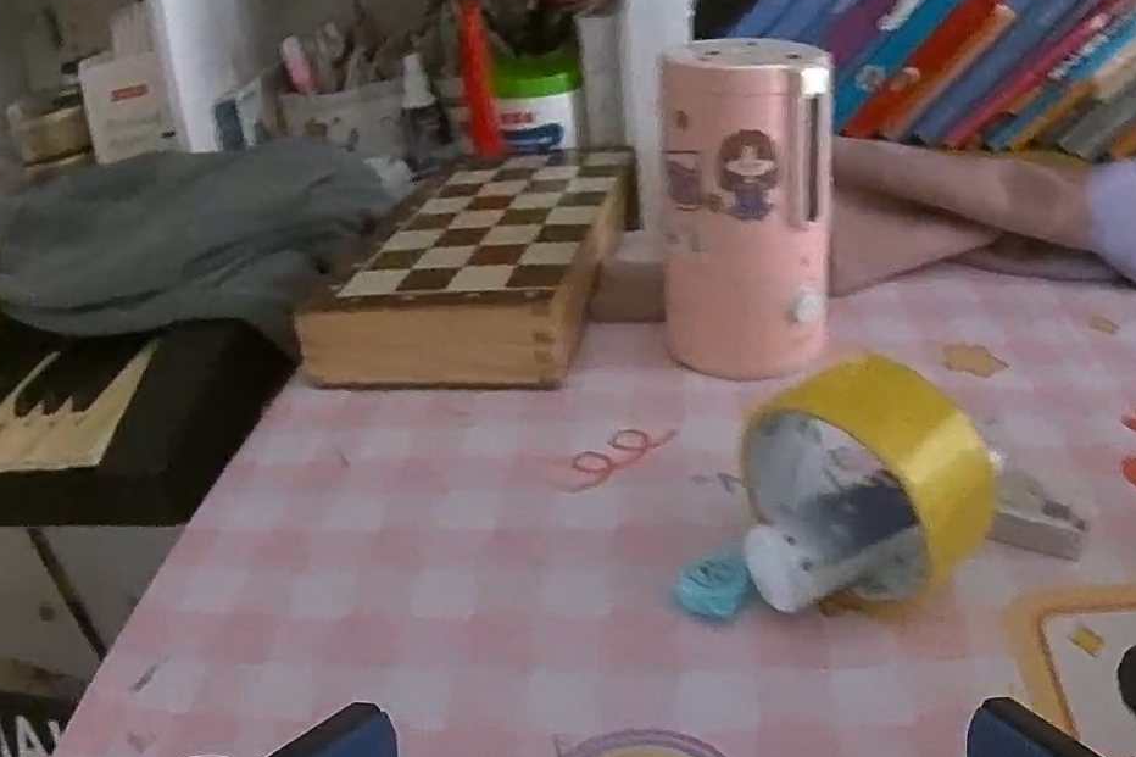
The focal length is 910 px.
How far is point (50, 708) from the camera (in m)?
0.78
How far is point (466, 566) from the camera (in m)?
0.37
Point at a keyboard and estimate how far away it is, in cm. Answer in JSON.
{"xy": [70, 427], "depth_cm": 44.5}
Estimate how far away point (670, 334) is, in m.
0.49
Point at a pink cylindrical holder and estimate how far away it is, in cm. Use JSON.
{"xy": [746, 107], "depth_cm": 39.0}
